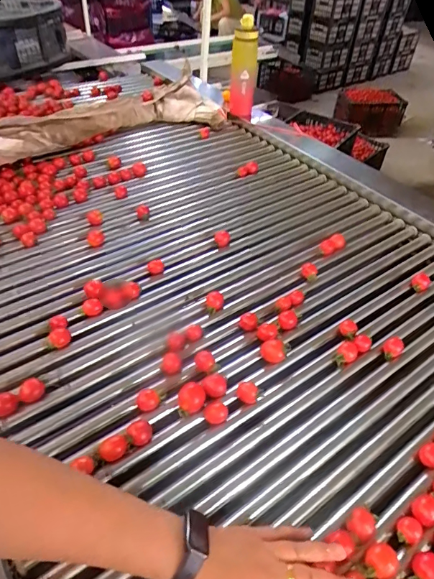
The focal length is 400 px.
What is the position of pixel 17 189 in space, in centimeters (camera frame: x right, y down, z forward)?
(-39.7, -20.0, 79.7)

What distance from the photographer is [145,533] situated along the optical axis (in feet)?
1.102

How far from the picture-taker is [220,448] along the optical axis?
0.486 metres

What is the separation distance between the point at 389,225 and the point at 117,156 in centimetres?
61.1

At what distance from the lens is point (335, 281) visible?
692mm

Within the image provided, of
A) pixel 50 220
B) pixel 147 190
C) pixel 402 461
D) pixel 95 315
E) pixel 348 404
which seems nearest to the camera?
pixel 402 461

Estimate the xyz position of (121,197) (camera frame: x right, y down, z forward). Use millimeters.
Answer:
(-200, -191, 833)

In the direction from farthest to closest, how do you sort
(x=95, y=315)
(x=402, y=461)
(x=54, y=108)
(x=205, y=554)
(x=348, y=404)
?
1. (x=54, y=108)
2. (x=95, y=315)
3. (x=348, y=404)
4. (x=402, y=461)
5. (x=205, y=554)

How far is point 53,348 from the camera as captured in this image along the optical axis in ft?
1.860

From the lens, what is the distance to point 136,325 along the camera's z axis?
61.6 cm

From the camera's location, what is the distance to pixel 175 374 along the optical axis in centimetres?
54.8

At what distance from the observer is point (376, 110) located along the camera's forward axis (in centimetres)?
255.5

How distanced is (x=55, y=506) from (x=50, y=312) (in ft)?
1.168

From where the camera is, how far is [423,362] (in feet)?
1.919

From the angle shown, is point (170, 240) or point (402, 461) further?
point (170, 240)

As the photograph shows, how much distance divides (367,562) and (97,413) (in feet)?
1.115

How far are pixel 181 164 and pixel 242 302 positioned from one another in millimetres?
434

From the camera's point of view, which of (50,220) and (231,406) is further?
(50,220)

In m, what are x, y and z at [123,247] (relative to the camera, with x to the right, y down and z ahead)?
(-0.170, -0.077, 0.734)

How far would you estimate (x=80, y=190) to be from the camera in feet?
2.638

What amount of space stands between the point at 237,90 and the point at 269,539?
0.961 meters

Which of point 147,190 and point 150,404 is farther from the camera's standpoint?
point 147,190

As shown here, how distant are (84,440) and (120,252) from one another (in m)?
0.344
